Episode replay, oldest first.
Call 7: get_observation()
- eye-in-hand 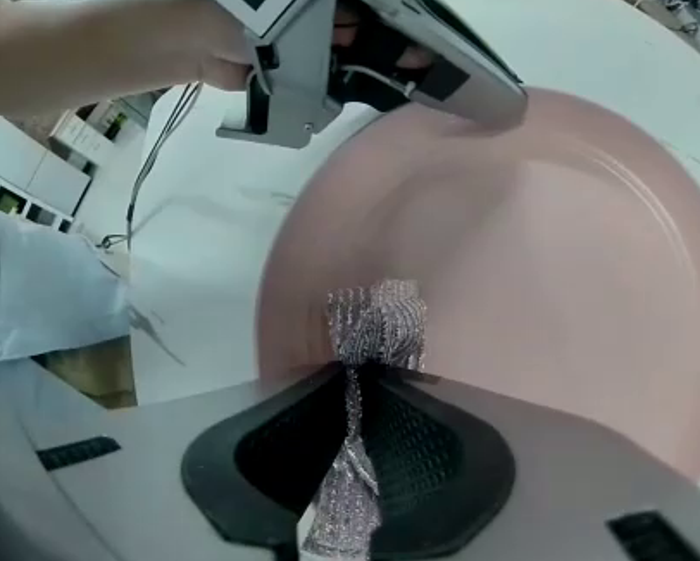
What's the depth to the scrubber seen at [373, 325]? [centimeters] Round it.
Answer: 12
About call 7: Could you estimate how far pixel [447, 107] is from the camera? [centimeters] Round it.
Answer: 11
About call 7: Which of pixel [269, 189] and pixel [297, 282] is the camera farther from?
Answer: pixel [269, 189]
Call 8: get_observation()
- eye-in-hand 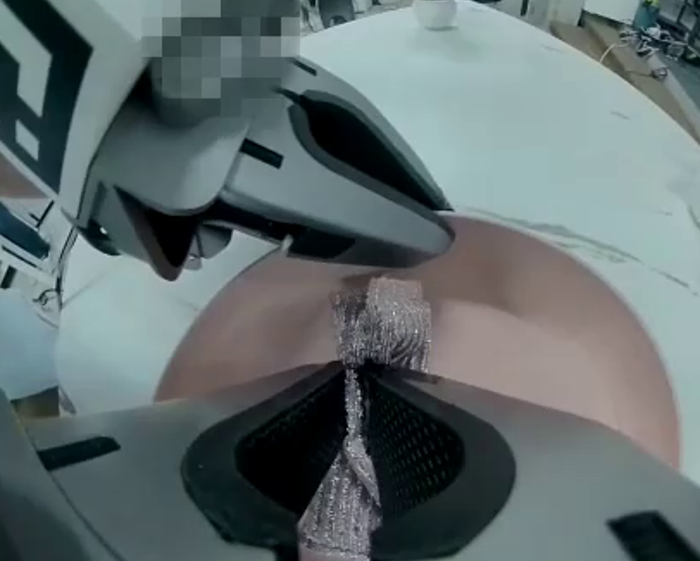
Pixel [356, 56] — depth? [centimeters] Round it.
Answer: 25
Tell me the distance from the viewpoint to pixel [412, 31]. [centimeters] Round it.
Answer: 25
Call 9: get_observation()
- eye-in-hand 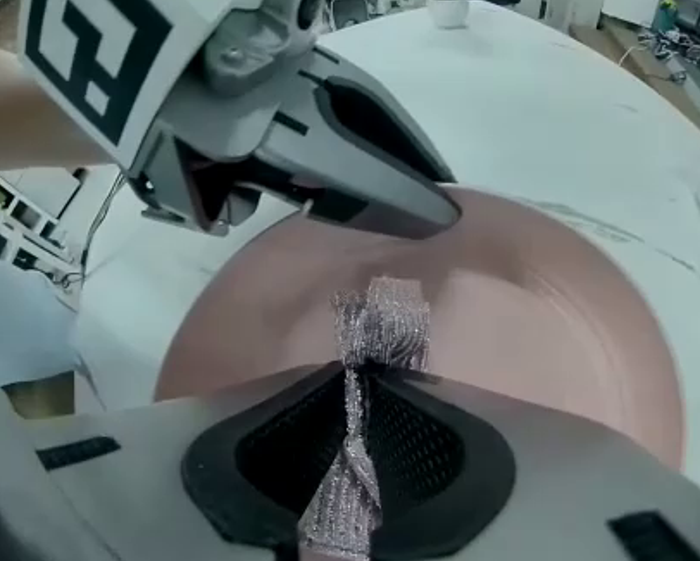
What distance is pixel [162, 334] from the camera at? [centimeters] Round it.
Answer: 18
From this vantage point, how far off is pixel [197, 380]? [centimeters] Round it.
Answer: 13
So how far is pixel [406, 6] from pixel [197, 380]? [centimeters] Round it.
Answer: 373
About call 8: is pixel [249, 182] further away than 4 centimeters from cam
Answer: Yes
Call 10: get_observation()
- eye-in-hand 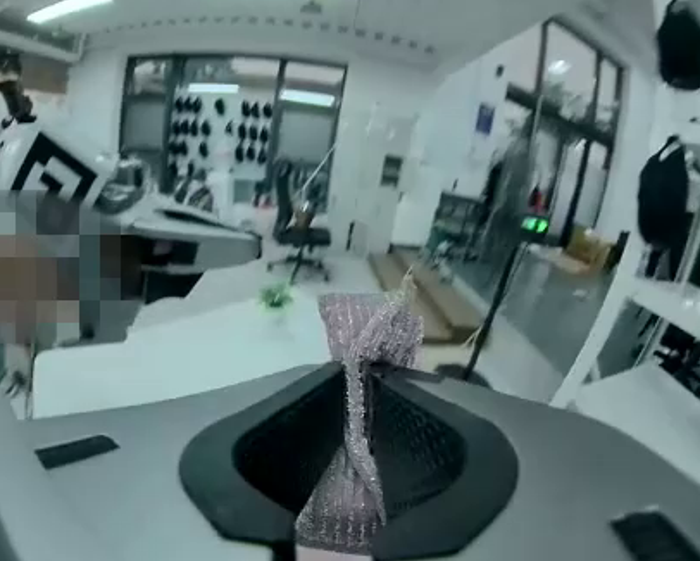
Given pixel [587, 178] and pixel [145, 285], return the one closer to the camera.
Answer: pixel [145, 285]
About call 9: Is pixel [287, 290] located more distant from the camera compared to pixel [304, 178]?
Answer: Yes
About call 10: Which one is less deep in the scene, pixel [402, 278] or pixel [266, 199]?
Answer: pixel [402, 278]
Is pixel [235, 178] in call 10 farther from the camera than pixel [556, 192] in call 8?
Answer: Yes
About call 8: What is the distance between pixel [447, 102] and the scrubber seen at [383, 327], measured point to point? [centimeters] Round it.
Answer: 21
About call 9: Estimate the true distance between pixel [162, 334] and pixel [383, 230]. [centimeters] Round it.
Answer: 18
